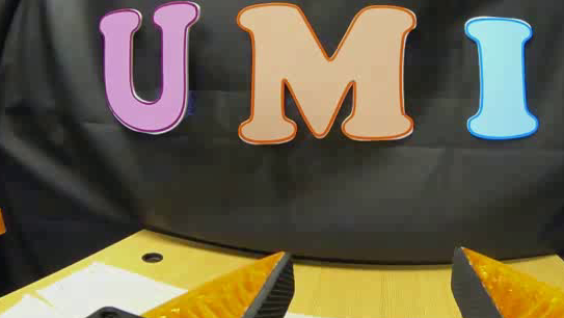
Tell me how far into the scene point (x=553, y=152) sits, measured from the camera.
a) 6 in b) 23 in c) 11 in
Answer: b
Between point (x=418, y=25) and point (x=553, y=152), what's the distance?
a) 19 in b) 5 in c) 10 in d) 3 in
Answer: a
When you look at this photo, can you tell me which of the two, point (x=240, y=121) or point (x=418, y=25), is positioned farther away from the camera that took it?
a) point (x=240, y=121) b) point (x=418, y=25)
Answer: a
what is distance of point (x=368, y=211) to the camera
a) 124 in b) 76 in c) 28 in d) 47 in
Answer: c
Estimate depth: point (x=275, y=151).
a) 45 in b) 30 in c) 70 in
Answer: b
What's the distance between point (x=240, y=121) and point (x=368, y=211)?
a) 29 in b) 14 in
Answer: b
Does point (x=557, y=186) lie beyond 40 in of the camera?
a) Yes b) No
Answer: b
